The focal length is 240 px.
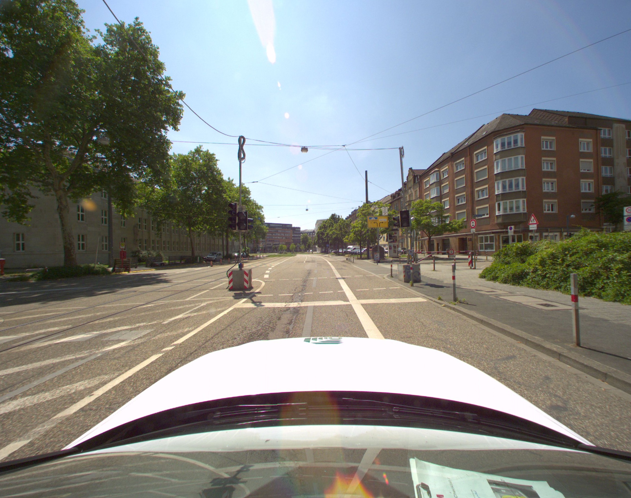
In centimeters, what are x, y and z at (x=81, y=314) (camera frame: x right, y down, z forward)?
(-623, 172, 616)

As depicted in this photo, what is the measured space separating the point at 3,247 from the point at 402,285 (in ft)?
132

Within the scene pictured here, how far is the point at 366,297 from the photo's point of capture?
24.5 ft

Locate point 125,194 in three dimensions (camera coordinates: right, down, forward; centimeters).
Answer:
(-1695, -456, 2056)

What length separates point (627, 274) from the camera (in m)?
6.06

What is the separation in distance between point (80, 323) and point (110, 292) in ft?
17.9

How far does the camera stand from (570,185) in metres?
30.7

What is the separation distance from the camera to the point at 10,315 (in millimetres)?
6283

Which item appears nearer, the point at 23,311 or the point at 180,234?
the point at 23,311

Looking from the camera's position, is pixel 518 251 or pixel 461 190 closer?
pixel 518 251

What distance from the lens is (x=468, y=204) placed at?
36143 mm

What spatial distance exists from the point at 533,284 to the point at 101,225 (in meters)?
43.1

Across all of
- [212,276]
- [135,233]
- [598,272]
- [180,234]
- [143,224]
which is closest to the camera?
[598,272]

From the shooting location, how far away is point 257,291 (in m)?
8.90

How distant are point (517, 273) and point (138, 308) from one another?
12142 mm

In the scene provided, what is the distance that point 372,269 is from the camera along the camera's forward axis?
57.5 ft

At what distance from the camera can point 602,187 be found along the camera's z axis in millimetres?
31599

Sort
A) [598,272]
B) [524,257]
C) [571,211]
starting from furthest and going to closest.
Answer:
[571,211]
[524,257]
[598,272]

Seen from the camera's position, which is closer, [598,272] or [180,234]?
[598,272]

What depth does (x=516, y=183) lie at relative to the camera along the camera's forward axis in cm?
2949

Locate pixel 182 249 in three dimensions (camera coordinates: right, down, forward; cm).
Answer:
(-3044, 49, 5244)

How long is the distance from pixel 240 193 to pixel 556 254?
11770 mm

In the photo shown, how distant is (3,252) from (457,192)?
58.2 meters
